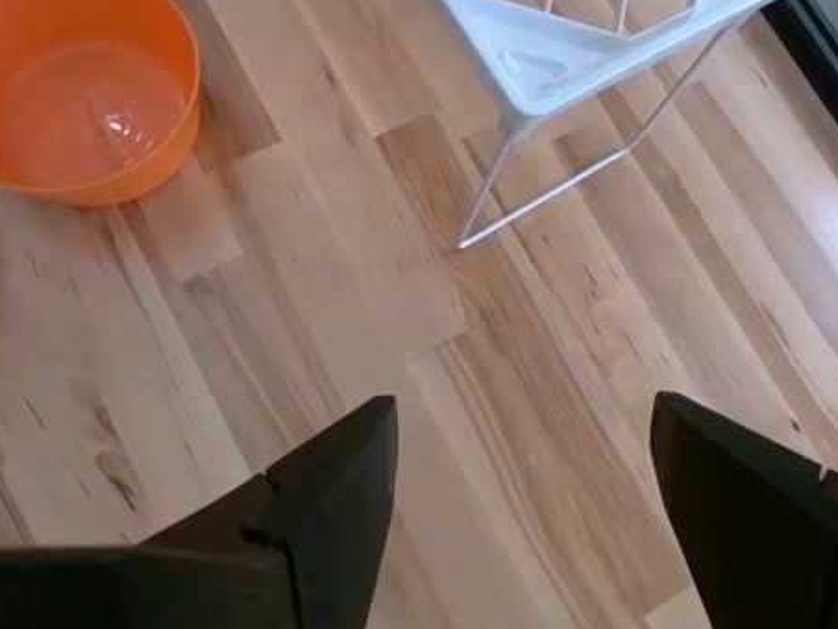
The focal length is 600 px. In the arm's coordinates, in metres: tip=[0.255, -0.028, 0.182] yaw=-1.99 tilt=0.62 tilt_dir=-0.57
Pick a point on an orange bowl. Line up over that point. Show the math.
Orange bowl: pixel (50, 67)
Going straight down, the gripper lands at: (455, 450)
Error right in the image ≈ -0.211 m
Error up in the image ≈ 0.189 m
Image right, in the arm's axes = (cos(yaw), sin(yaw)) = (cos(-1.99), sin(-1.99)) = (-0.407, -0.913)
Image up, in the arm's axes = (-sin(yaw), cos(yaw)) = (0.913, -0.407)
Move = error right × image right + error up × image up = -0.211 × (-0.407, -0.913) + 0.189 × (0.913, -0.407) = (0.258, 0.116) m
New position = tip + move = (0.255, -0.028) + (0.258, 0.116) = (0.513, 0.088) m
Distance to move = √(0.258² + 0.116²) = 0.283 m
Lined up before the move (within 0.02 m)? 0.283 ≥ 0.02, so no
